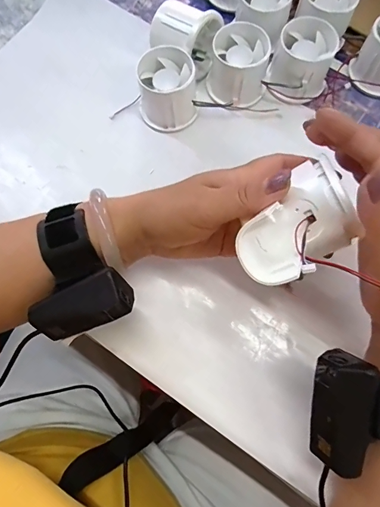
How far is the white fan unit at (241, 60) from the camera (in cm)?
34.9
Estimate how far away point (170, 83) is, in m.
0.32
